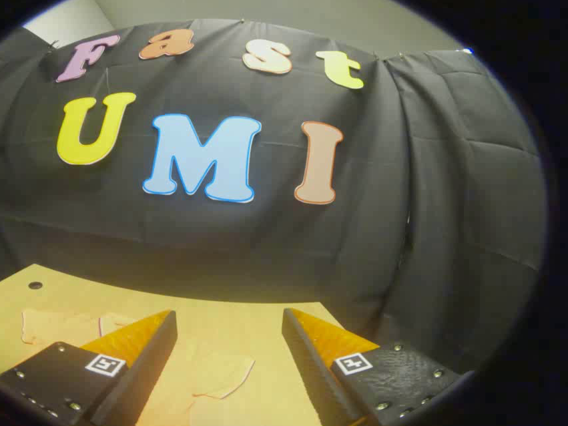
How far does pixel (346, 207) sit from pixel (210, 179)? Answer in mm.
474
How far is pixel (243, 324) from me, looking through this camera? Answer in mm.
508
What depth does the camera see pixel (129, 189) at? Answer in mm.
533
Who's closer to the camera, pixel (278, 332) or pixel (210, 179)?
pixel (278, 332)
Is pixel (235, 185) located more distant from the camera compared to pixel (346, 207)? Write 1 for yes and 0 for no.
0
